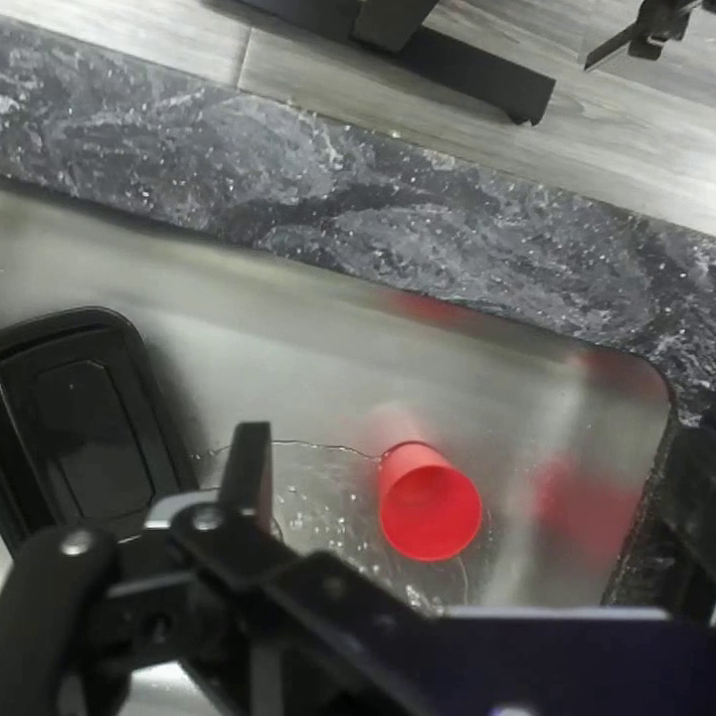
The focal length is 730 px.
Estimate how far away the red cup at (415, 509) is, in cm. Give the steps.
Real size ≈ 7.7 cm
Endpoints: (388, 542), (453, 466)
Size in pixels = √((453 − 388)² + (542 − 466)²) = 100 px
Distance = focal length × real size / size in pixels = 730 × 7.7 / 100 = 56.2 cm
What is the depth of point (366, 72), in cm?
124.0
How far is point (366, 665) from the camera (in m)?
0.079
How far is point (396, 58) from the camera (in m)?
1.170
